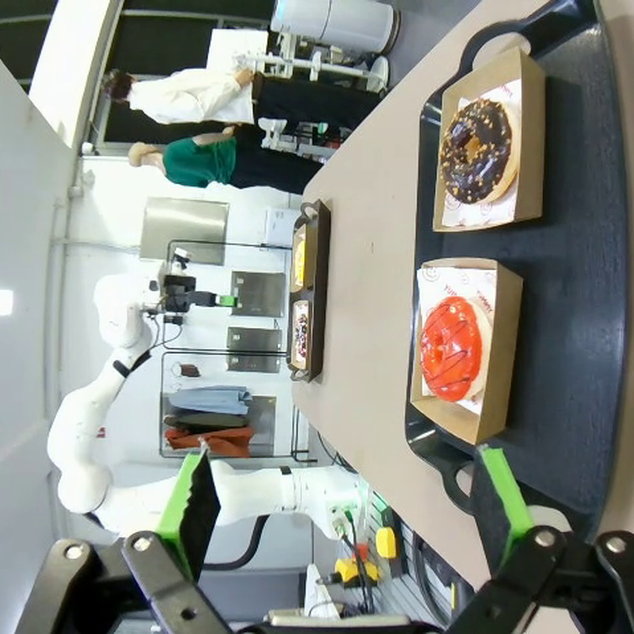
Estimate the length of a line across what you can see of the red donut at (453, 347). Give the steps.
Real span ≈ 8.9 cm
Edges: (451, 297), (451, 401)
Span in pixels = 401 - 297 = 104 px
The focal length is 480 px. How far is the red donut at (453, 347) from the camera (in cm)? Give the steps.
Depth = focal length * real span / span in pixels = 480 * 8.9 / 104 = 41.1 cm
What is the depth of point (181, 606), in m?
0.071
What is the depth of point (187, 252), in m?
4.377
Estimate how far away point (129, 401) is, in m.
4.247
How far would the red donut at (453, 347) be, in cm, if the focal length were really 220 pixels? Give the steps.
Depth = focal length * real span / span in pixels = 220 * 8.9 / 104 = 18.8 cm
